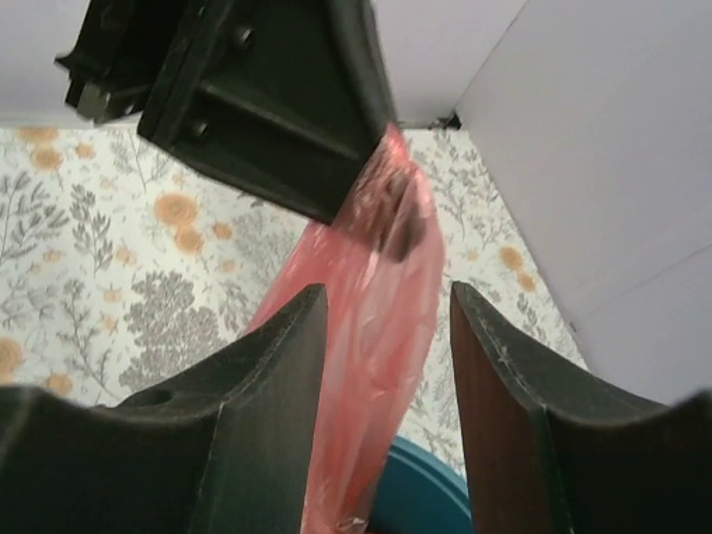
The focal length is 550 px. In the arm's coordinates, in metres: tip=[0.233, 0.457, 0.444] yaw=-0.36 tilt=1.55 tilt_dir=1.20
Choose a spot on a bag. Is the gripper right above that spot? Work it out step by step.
Bag: at (379, 261)
Spot straight below the gripper: (354, 336)
Gap right in the picture ≈ 0.001 m
Gap up in the picture ≈ 0.017 m
Picture right, in the arm's axes = (cos(yaw), sin(yaw)) = (cos(-0.36), sin(-0.36)) = (0.936, -0.352)
Picture up, in the arm's axes = (-sin(yaw), cos(yaw)) = (0.352, 0.936)
Move = gap right × picture right + gap up × picture up = 0.001 × (0.936, -0.352) + 0.017 × (0.352, 0.936) = (0.007, 0.016) m
Target = tip + move = (0.233, 0.457) + (0.007, 0.016) = (0.240, 0.473) m
Distance to move = √(0.007² + 0.016²) = 0.017 m
Lined up (within 0.02 m)? 0.017 < 0.02, so yes
